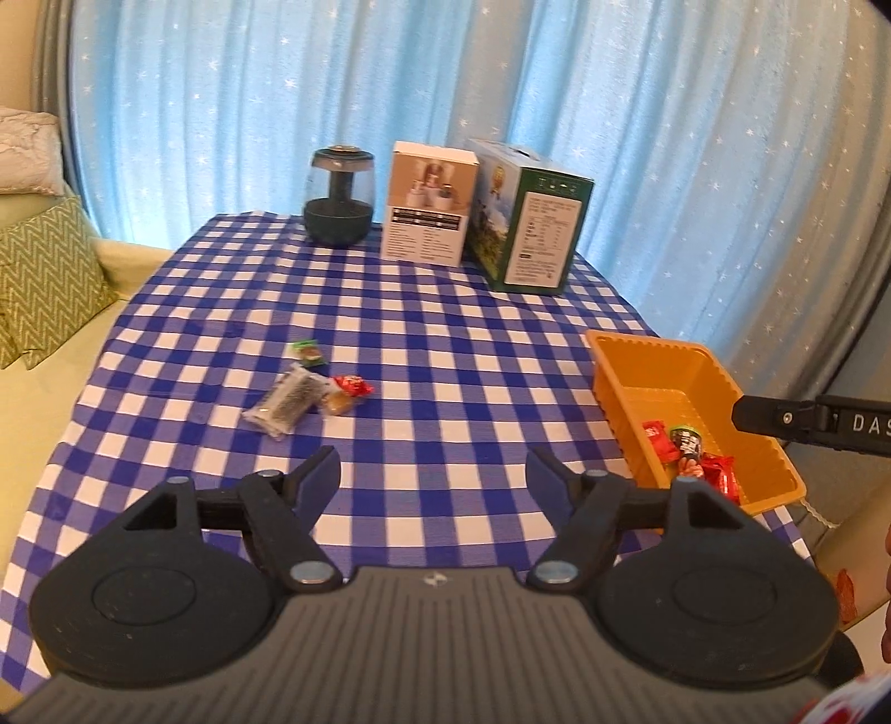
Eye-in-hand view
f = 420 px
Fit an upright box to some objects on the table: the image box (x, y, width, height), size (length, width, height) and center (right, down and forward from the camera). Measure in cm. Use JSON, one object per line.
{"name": "clear plastic snack packet", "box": [242, 363, 89, 76], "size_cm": [8.5, 4.6, 2.1], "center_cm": [-14.8, 3.9, 37.9]}

